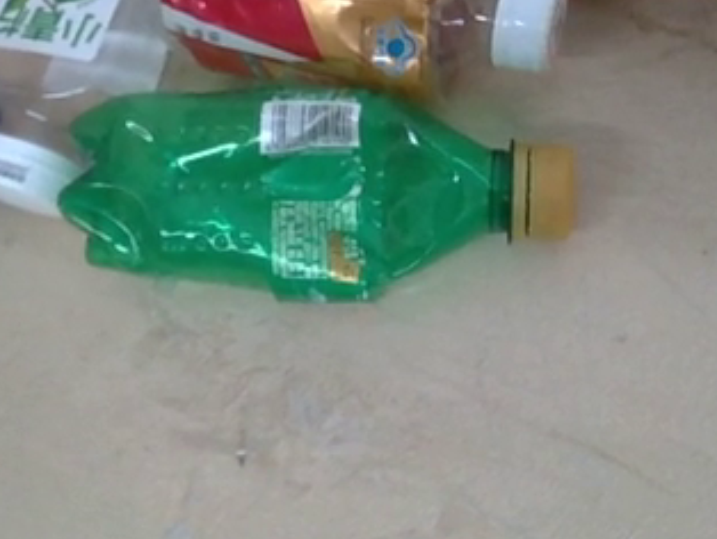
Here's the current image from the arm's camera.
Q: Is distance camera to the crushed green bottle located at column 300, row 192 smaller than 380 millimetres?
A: yes
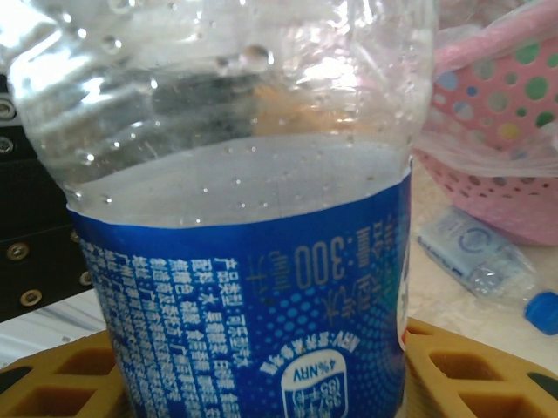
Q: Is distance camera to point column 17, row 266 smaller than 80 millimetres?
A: no
